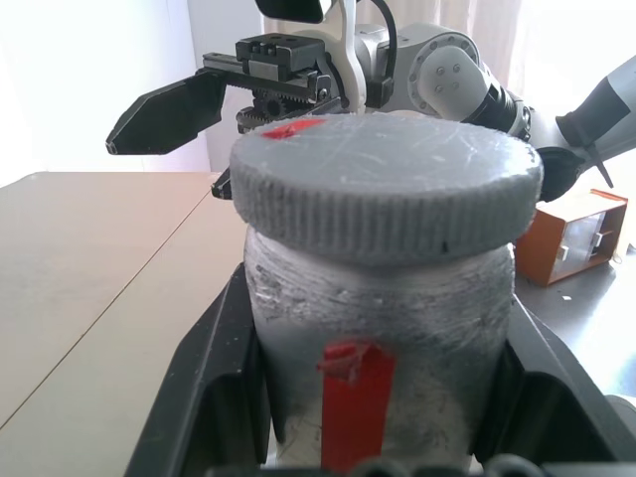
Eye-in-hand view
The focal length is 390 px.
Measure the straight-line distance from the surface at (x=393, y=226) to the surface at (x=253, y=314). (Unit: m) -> 0.029 m.
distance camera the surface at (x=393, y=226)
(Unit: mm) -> 52 mm.
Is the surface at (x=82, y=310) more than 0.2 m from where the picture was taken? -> Yes.
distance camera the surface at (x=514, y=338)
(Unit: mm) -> 65 mm.
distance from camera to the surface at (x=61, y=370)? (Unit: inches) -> 11.7 in.
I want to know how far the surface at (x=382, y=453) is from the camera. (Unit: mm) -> 64 mm.
